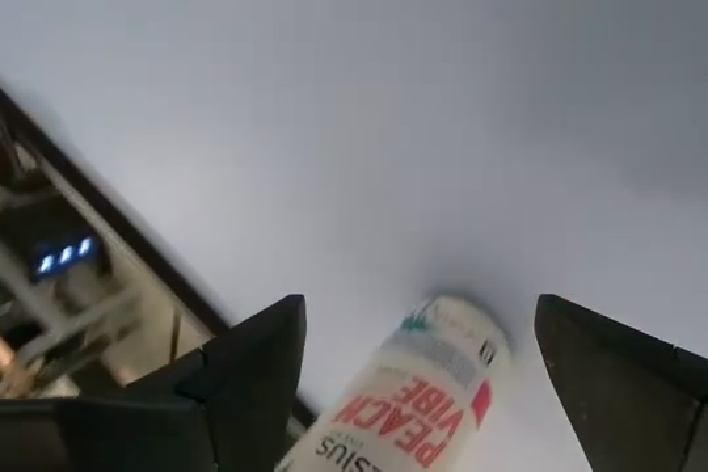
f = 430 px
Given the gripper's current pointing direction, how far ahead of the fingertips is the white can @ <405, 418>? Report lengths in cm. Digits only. 3.0
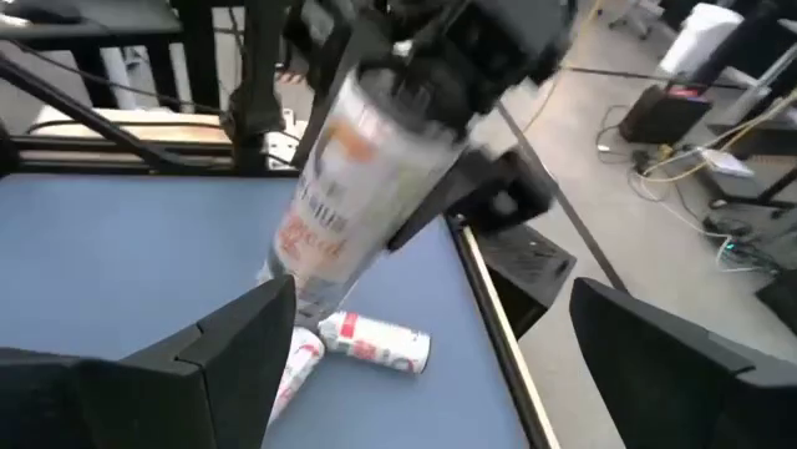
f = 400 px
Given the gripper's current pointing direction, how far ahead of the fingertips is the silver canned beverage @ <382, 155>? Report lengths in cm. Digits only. 10.1
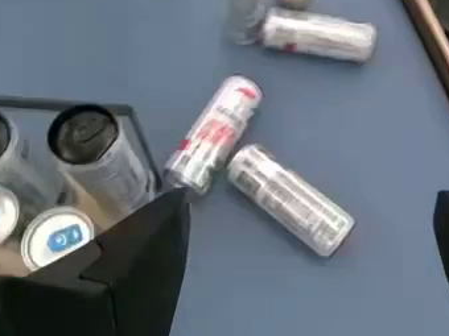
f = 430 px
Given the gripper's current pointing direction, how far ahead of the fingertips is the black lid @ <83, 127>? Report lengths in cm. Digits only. 21.4
